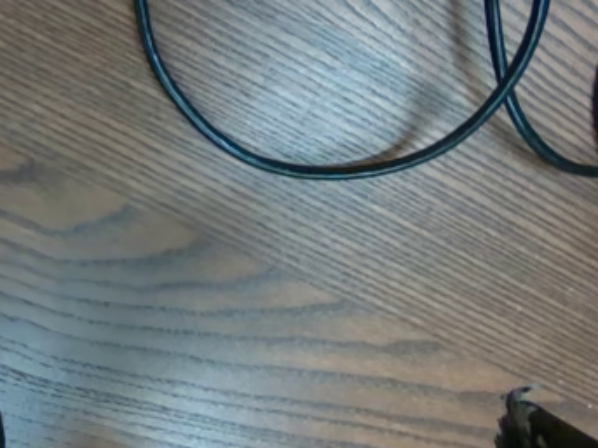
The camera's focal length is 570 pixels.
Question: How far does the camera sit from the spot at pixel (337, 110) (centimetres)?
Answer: The depth is 21.8 cm.

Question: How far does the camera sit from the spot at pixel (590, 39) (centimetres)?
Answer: The depth is 23.1 cm.

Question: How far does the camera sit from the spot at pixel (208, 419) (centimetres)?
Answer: The depth is 23.6 cm.

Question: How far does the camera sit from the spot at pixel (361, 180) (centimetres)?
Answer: The depth is 22.6 cm.

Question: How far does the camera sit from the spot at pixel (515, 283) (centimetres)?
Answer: The depth is 24.8 cm.

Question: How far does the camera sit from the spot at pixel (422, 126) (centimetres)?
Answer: The depth is 22.6 cm.

